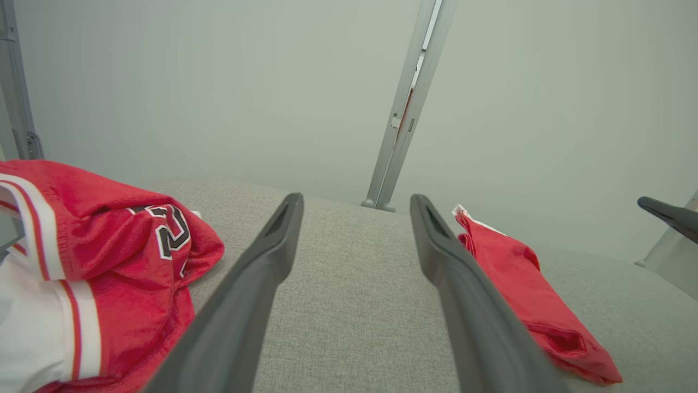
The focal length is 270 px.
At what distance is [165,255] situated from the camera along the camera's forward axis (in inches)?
7.83

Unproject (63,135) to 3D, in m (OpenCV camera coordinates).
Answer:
(-0.828, -0.154, 0.733)

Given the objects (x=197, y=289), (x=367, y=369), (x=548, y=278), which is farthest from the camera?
(x=548, y=278)

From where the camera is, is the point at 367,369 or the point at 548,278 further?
the point at 548,278

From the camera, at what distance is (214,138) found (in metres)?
0.74

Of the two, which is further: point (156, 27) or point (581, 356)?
point (156, 27)

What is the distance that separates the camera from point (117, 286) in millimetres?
194

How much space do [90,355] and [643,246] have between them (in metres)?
1.39

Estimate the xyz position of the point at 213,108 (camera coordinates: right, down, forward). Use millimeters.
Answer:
(-359, -211, 705)

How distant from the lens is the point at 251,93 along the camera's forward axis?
27.07 inches

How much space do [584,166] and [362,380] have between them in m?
0.90

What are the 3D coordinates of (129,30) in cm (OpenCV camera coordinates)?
(-53.8, -38.7, 62.7)

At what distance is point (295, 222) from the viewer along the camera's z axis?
0.09 m

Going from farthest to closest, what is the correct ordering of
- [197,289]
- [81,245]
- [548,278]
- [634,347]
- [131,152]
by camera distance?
[131,152] > [548,278] > [634,347] > [197,289] > [81,245]

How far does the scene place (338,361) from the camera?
0.22 m

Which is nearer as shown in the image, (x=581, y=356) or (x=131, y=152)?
(x=581, y=356)

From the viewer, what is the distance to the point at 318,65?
25.98 inches

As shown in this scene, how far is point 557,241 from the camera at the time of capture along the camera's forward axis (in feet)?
2.82

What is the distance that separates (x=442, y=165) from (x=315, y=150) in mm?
364

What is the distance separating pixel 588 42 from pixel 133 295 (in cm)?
97.5

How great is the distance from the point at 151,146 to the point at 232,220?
0.59m

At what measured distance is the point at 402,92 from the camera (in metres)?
0.69

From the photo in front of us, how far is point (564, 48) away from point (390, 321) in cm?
77.9
